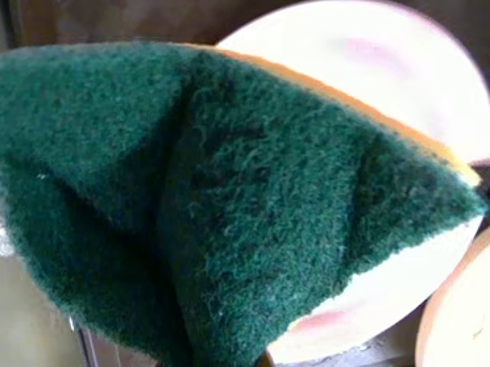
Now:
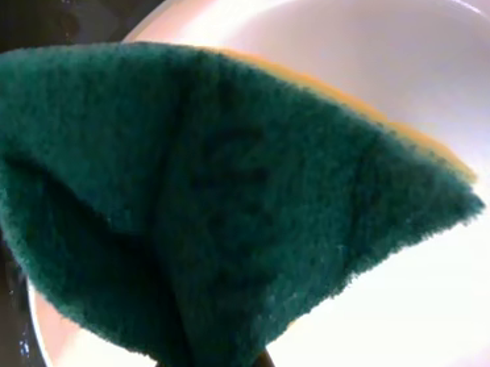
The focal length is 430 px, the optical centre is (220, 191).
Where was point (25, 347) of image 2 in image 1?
hidden
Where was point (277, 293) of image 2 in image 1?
moved
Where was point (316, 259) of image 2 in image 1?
moved
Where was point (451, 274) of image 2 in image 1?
hidden
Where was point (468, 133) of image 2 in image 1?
[387, 69]
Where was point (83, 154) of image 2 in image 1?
moved
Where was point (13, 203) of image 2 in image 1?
on the gripper
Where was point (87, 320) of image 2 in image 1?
on the gripper
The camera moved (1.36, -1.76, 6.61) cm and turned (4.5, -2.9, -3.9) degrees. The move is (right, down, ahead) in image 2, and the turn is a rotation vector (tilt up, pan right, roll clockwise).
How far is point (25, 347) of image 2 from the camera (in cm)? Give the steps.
Same point in image 1: hidden, so can't triangulate
Depth ≈ 13.8 cm
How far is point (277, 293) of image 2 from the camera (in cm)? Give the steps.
Same point in image 1: it moved, so can't triangulate
Depth ≈ 7.7 cm
